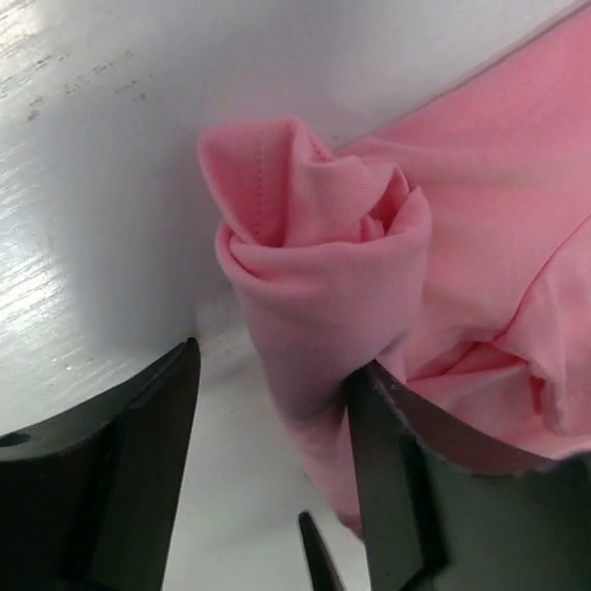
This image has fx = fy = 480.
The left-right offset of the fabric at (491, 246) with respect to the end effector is 7.1 cm to the right.
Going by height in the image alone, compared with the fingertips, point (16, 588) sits lower.
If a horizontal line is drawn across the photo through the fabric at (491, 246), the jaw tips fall below it.
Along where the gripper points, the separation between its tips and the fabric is 3.3 cm.
